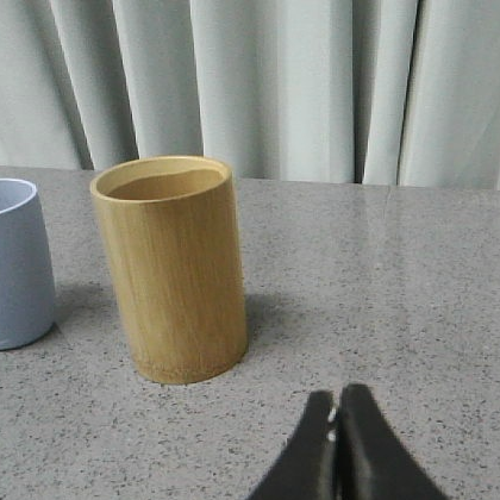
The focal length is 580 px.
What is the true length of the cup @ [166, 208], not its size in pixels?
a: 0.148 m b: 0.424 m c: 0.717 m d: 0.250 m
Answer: a
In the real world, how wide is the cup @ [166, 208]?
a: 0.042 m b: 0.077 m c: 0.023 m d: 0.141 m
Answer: b
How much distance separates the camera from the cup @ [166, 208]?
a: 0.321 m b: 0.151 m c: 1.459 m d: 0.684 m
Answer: a
